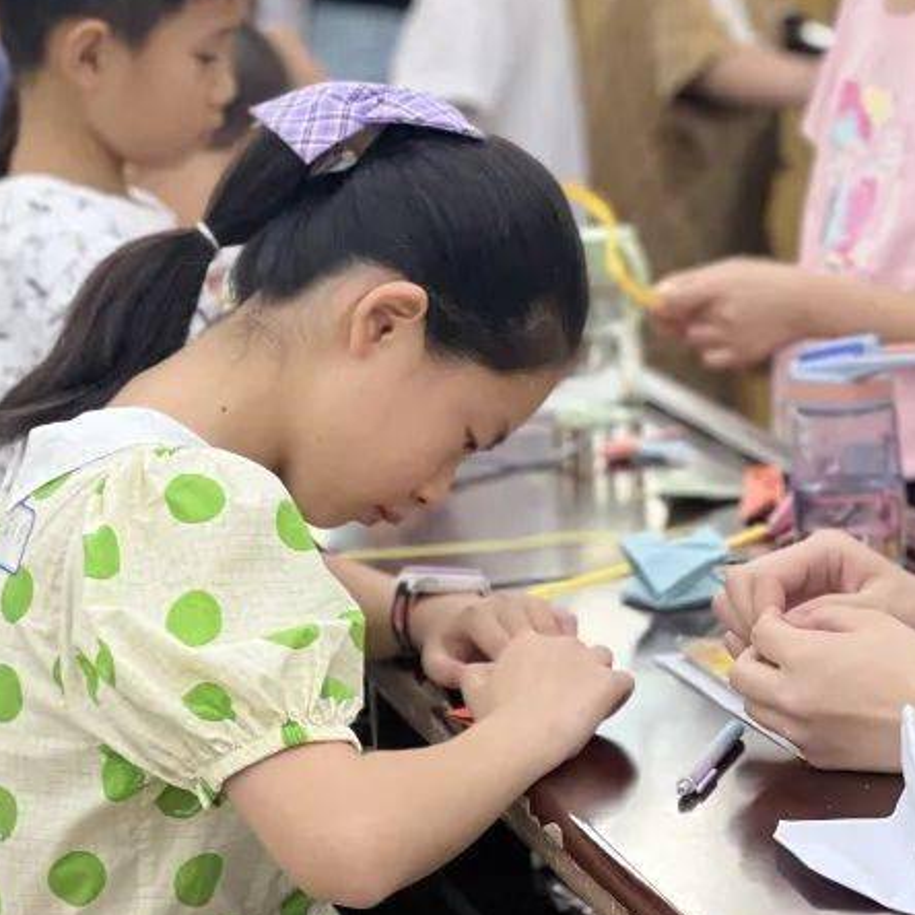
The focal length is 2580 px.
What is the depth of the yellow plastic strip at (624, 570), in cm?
217.2
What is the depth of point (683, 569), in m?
2.074
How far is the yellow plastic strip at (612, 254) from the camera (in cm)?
271.3
